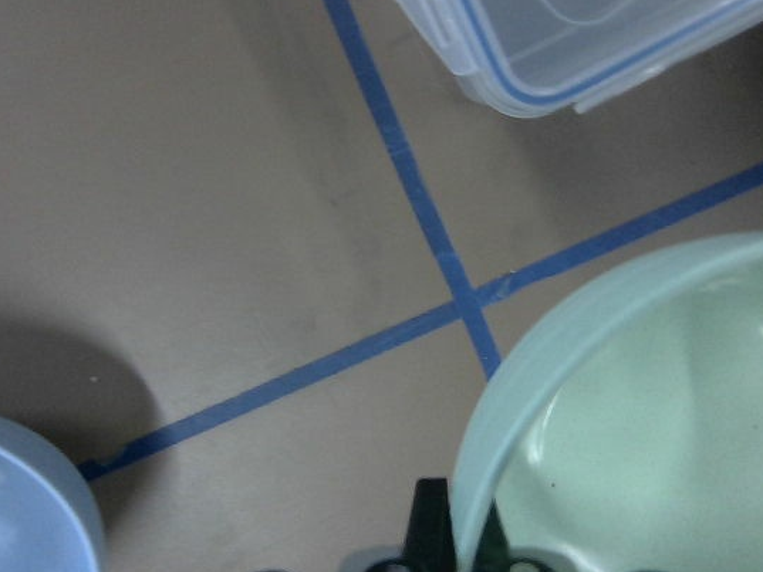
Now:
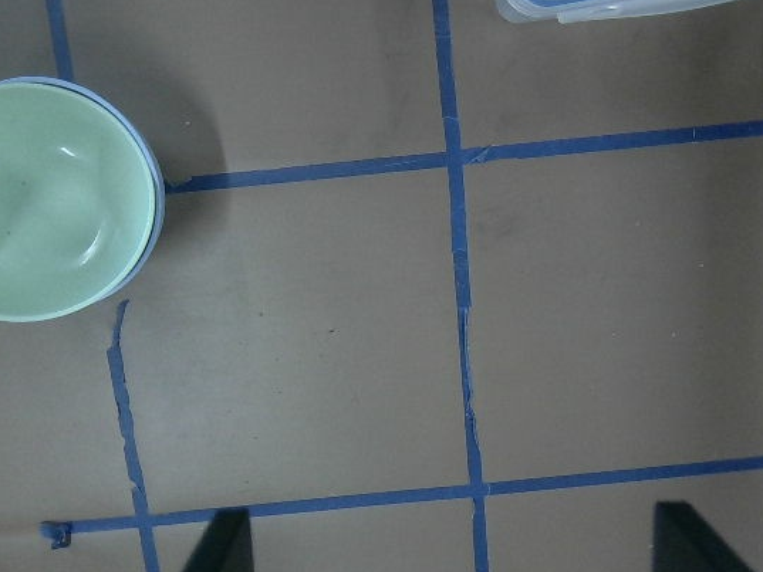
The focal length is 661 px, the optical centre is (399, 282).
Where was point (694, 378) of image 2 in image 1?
out of view
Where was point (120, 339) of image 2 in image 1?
out of view
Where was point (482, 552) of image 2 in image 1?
out of view
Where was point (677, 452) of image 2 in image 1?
out of view
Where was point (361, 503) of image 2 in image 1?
out of view
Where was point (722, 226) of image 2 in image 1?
out of view
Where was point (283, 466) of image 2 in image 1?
out of view
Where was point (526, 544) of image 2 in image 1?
out of view
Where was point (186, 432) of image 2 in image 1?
out of view
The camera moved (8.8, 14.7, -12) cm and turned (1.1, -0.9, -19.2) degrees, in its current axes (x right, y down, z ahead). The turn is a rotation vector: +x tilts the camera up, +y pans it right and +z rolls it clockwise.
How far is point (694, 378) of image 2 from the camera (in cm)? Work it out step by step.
Same point in image 1: out of view, so can't triangulate
Estimated depth ≈ 47.0 cm
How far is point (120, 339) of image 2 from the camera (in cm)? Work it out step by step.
Same point in image 1: out of view, so can't triangulate
Estimated depth ≈ 46.4 cm
